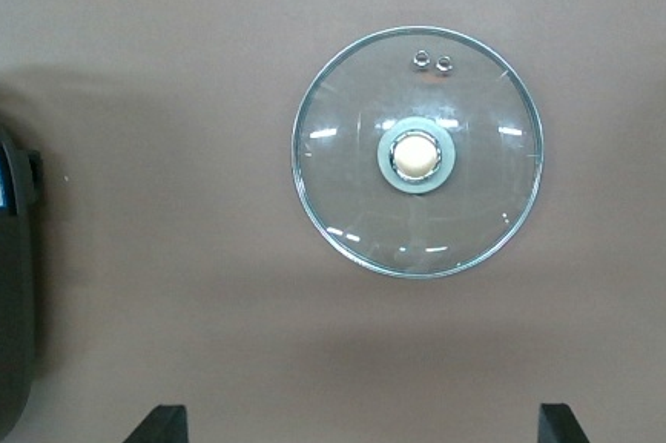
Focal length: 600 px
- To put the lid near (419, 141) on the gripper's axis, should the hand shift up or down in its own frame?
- up
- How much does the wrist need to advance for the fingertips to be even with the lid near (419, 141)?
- around 37 centimetres
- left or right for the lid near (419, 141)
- right
